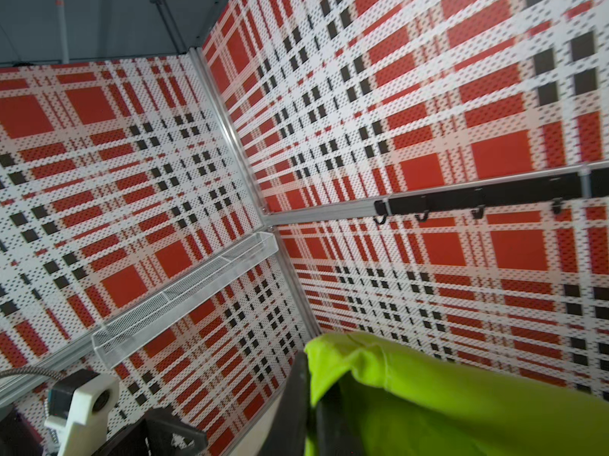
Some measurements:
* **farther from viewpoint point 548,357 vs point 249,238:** point 249,238
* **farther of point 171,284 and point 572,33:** point 171,284
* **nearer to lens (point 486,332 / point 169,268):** point 486,332
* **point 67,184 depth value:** 55.7 cm
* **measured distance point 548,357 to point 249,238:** 71.3 cm
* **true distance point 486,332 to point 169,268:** 74.4 cm
